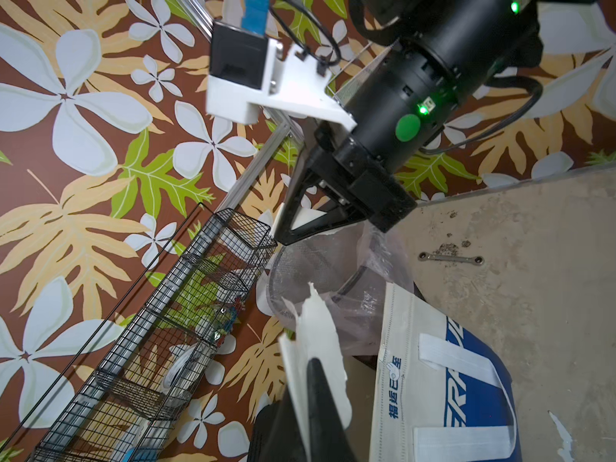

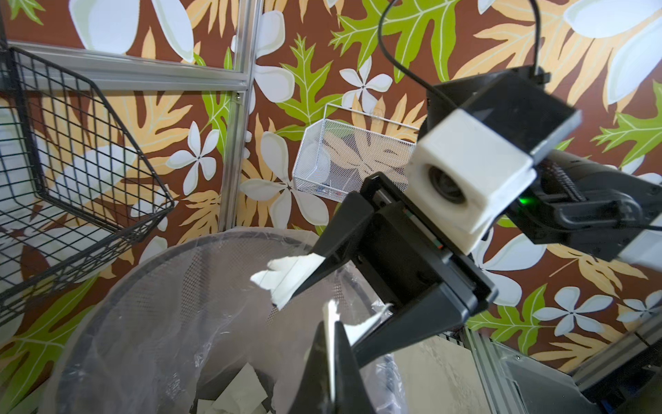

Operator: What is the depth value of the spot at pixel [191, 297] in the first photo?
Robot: 57.6 cm
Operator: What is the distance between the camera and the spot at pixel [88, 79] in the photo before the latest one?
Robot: 49.1 cm
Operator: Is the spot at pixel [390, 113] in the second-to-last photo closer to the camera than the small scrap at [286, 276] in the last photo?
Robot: no
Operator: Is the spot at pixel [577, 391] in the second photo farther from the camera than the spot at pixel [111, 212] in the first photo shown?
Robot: yes
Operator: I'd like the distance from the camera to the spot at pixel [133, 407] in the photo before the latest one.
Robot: 48.2 cm
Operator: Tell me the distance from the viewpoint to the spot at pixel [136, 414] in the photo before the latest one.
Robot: 48.9 cm
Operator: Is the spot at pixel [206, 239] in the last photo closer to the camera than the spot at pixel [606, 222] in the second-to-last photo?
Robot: yes
